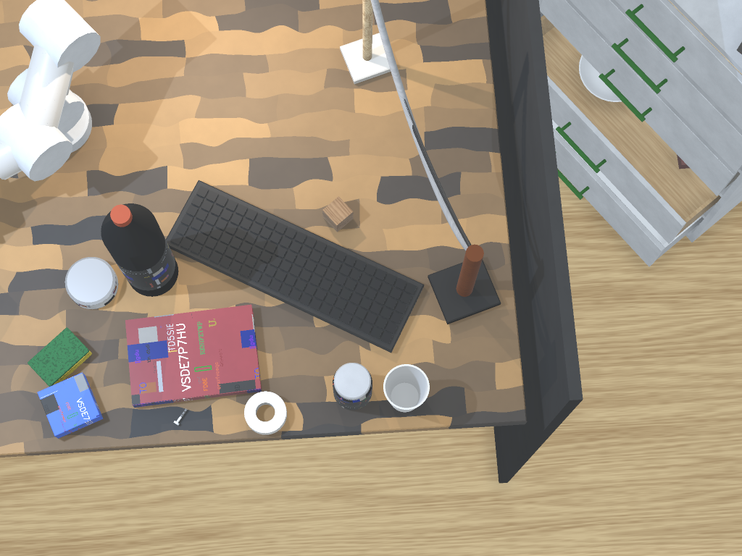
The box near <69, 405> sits 7.0 feet from the camera.
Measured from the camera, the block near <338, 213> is 7.3 feet away.
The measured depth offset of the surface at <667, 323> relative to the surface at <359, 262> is 2.7 feet.
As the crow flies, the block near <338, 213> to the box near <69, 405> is 1.8 feet.
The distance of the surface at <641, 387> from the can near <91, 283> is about 4.5 feet.
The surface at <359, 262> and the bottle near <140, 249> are 1.3 feet apart.
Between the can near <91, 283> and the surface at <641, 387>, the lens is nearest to the can near <91, 283>.
